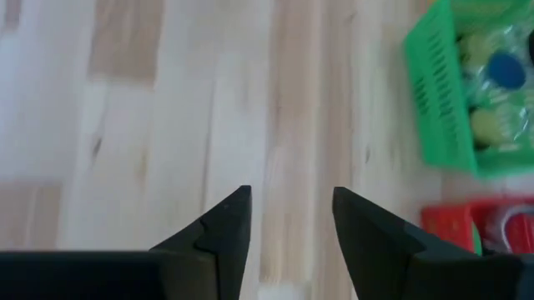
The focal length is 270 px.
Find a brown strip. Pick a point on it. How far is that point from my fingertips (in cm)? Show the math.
Where the fingertips would meet: at (293, 197), depth ~ 10.9 cm
Brown strip: at (127, 32), depth ~ 20.2 cm
Ahead = object depth - fingertip depth = 20.2 - 10.9 = 9.3 cm
Right of the fingertips ~ -11.5 cm
Down from the fingertips ~ -10.8 cm
Total distance = sqrt(ahead**2 + right**2 + down**2) = sqrt(9.3**2 + (-11.5)**2 + (-10.8)**2) = 18.3 cm
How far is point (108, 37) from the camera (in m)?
0.199
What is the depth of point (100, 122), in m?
0.191
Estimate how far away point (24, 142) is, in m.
0.179
